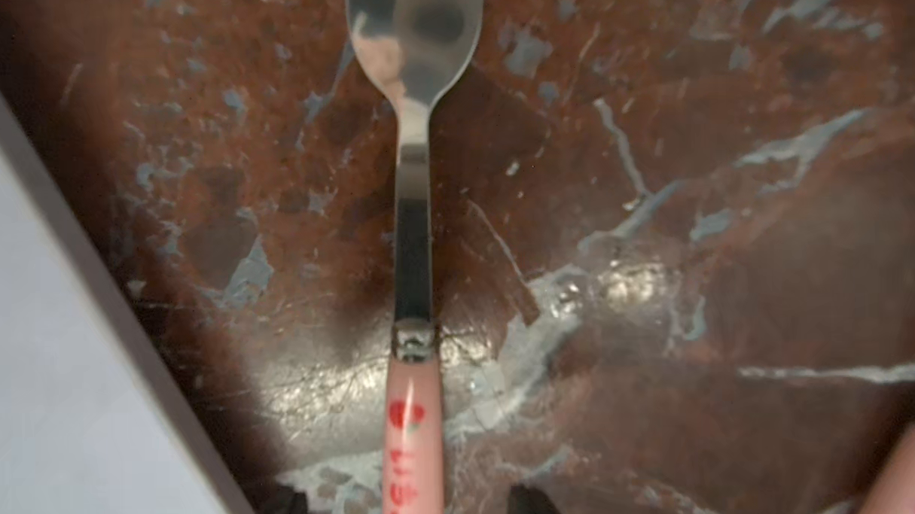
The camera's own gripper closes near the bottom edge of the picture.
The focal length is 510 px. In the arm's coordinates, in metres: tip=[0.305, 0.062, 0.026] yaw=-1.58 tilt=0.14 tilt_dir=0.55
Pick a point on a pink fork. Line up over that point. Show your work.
Pink fork: at (415, 232)
Spot straight below the gripper: (415, 458)
Offset right in the picture ≈ 0.000 m
Offset up in the picture ≈ 0.045 m
Picture right, in the arm's axes = (cos(yaw), sin(yaw)) = (cos(-1.58), sin(-1.58)) = (-0.009, -1.000)
Picture up, in the arm's axes = (-sin(yaw), cos(yaw)) = (1.000, -0.009)
Move = offset right * picture right + offset up * picture up = 0.000 * (-0.009, -1.000) + 0.045 * (1.000, -0.009) = (0.045, 0.000) m
New position = tip + move = (0.305, 0.062) + (0.045, 0.000) = (0.350, 0.062) m
Length of the move = sqrt(0.045^2 + 0.000^2) = 0.045 m
Lined up before the move (within 0.02 m)? 0.045 >= 0.02, so no
